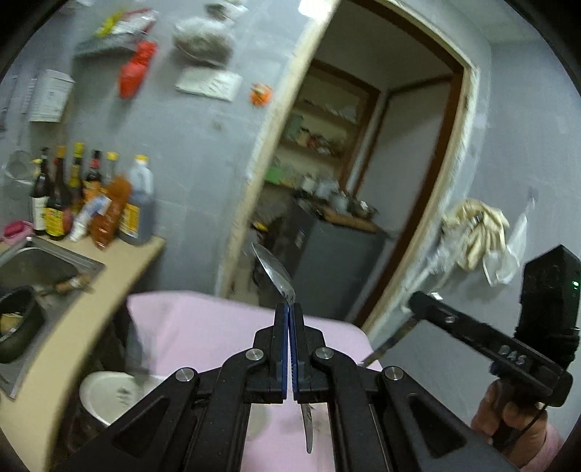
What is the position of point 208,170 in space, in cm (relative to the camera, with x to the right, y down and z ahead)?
(-22.9, -24.0, 59.0)

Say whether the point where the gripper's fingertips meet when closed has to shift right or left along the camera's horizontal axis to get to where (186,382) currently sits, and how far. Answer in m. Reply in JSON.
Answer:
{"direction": "left", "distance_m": 0.033}

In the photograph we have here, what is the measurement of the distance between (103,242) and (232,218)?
401mm

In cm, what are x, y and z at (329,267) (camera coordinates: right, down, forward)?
(23.7, 7.9, 122.9)

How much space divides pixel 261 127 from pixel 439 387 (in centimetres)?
112.1

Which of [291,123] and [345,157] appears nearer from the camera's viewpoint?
[291,123]

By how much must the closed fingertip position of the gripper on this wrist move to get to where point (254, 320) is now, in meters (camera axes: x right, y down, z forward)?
(-0.069, 0.107, 0.326)

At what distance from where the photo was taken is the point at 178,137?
52.8cm

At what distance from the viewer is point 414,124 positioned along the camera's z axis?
114.1cm

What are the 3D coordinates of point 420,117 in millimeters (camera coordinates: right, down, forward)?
(873, -890, 1074)

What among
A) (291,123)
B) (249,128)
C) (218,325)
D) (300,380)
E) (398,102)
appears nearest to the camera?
(300,380)

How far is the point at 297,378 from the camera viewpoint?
2.73 inches

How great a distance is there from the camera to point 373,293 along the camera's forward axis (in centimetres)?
103.1

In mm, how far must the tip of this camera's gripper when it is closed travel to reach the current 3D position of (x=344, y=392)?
76

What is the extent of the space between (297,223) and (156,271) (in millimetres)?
841

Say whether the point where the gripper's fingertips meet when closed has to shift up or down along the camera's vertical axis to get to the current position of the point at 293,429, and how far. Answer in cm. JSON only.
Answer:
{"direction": "down", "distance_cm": 24.5}

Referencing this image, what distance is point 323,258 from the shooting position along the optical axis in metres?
1.191

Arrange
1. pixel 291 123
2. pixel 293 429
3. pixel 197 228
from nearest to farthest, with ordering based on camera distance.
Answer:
pixel 293 429
pixel 197 228
pixel 291 123

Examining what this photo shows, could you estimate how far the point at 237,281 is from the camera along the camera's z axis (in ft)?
5.733

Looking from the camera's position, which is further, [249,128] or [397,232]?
[397,232]

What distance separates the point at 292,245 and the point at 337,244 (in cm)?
28.3

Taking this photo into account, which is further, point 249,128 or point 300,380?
point 249,128

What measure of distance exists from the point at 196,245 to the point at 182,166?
257 mm

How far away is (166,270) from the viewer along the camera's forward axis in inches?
27.45

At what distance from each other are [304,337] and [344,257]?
1175mm

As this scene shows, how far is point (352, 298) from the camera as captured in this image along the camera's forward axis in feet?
4.544

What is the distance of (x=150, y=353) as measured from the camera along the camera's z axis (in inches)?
12.17
